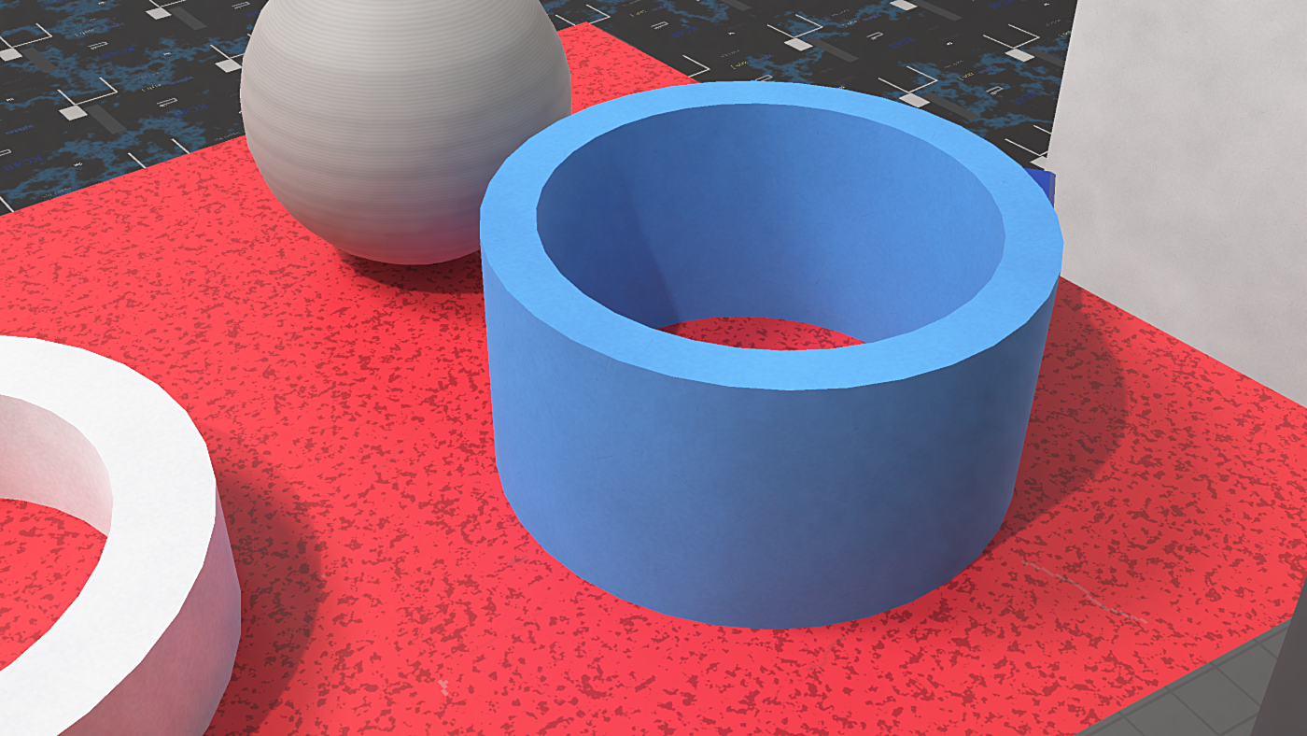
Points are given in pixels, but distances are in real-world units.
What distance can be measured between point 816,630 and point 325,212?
12.5 centimetres

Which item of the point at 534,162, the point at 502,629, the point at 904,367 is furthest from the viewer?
the point at 534,162

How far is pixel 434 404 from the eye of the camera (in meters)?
0.275

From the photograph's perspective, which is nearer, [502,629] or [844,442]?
[844,442]

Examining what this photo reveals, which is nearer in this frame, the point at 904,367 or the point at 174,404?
the point at 904,367

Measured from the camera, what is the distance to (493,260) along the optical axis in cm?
22.7

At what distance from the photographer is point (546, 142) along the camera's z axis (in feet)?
0.843

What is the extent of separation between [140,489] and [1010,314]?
0.132m

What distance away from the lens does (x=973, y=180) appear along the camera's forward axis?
0.823ft

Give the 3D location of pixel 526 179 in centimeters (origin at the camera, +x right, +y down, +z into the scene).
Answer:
(-2.1, -3.2, 24.7)

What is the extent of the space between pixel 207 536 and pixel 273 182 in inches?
3.83

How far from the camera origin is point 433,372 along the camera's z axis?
0.929ft

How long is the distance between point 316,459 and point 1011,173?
13.1 cm

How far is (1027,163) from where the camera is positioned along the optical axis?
195.7cm

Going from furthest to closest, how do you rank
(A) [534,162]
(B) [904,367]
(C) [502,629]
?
(A) [534,162], (C) [502,629], (B) [904,367]

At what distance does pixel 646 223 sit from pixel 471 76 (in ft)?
0.139

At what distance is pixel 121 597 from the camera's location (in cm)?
20.3

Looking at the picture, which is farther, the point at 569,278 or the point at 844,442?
the point at 569,278

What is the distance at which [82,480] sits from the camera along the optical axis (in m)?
0.241

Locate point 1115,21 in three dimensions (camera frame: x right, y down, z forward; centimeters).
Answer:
(18.3, -13.8, 58.3)

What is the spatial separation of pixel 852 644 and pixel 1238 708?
5.8 cm

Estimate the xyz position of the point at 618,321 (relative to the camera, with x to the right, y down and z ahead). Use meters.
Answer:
(-0.005, -0.007, 0.215)

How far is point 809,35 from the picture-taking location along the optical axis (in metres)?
2.269
